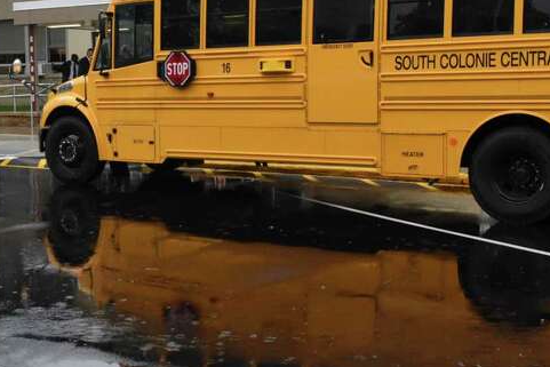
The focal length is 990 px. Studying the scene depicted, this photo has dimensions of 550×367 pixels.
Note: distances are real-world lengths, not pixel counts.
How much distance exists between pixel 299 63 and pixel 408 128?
163 centimetres

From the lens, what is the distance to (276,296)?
24.6ft

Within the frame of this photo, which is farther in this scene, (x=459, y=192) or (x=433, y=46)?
(x=459, y=192)

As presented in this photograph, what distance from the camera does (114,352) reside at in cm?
594

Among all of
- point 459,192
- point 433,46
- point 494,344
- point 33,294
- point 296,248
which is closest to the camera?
point 494,344

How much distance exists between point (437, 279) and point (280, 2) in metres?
5.27

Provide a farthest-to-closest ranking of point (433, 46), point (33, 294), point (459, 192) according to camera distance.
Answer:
point (459, 192) > point (433, 46) > point (33, 294)

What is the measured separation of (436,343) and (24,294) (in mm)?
3163

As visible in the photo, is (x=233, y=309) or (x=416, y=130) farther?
(x=416, y=130)

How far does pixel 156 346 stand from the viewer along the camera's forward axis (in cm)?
607

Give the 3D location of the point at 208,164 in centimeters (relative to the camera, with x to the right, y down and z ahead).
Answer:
(-93, -27, 1379)

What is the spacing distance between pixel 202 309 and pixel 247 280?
1039mm

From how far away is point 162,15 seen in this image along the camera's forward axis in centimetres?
1326

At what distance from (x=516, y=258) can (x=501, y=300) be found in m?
1.61

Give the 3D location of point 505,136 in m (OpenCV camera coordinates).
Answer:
(2.46, -0.50, 10.90)

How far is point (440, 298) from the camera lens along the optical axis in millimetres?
7499

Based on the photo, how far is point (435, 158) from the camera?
1139 centimetres

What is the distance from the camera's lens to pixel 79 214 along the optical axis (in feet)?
38.7

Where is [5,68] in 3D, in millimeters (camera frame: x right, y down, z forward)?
(-9989, -4284, 35862)

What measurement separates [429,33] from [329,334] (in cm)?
573

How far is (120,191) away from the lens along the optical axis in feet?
45.8

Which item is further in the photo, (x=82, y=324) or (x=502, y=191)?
(x=502, y=191)

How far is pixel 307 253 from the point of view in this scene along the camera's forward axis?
366 inches
